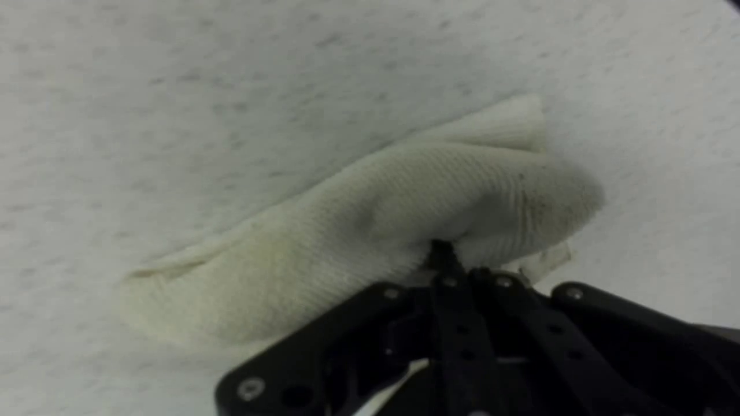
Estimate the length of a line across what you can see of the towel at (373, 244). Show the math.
True size ≈ 16.6 cm
Endpoints: (142, 330), (580, 169)
Size in pixels = √((580 - 142)² + (330 - 169)²) = 467 px
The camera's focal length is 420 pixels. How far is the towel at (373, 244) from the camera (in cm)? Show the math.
Distance = focal length · true size / size in pixels = 420 · 16.6 / 467 = 14.9 cm
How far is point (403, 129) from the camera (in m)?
0.145
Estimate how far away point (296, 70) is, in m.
0.125
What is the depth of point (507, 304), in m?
0.114
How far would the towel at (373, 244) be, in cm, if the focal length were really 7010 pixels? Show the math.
Distance = focal length · true size / size in pixels = 7010 · 16.6 / 467 = 249.2 cm
